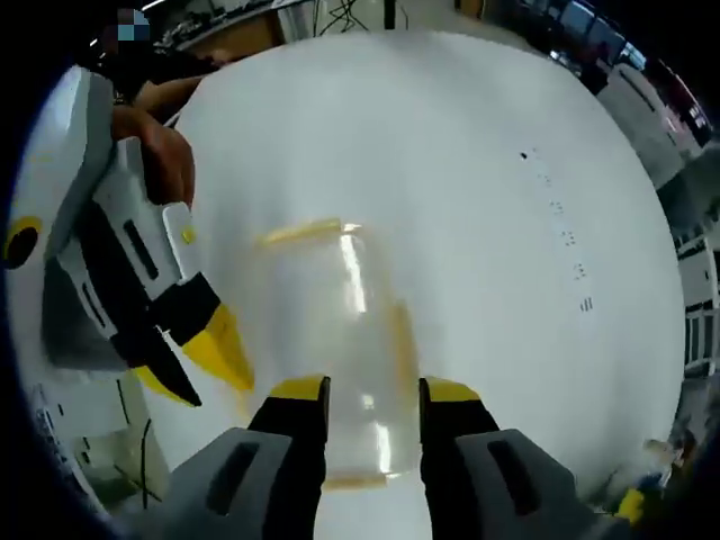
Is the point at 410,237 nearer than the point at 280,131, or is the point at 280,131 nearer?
the point at 410,237

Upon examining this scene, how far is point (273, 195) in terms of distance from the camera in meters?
0.24

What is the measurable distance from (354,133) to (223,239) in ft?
0.66

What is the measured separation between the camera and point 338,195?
23.3 cm

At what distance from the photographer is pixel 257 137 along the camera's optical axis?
0.864ft

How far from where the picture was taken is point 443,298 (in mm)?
210

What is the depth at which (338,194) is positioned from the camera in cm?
23.3

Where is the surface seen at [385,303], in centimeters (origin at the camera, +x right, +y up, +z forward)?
(1.4, -2.6, 21.0)

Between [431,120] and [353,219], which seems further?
[431,120]

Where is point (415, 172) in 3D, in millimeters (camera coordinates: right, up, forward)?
(50, 111, 241)

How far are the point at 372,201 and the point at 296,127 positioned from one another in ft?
0.53

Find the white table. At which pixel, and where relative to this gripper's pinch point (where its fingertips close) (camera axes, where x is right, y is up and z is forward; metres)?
[484, 158], offset (0.132, 0.200, 0.119)

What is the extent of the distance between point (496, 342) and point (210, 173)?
15.70 inches

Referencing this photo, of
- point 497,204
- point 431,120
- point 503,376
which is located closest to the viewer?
point 503,376

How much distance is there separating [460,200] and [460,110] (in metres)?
0.17

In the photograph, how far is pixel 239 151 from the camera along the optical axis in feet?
0.85

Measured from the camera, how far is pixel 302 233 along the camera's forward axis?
22.6 cm

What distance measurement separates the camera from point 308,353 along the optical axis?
0.20m

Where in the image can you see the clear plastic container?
(338, 304)
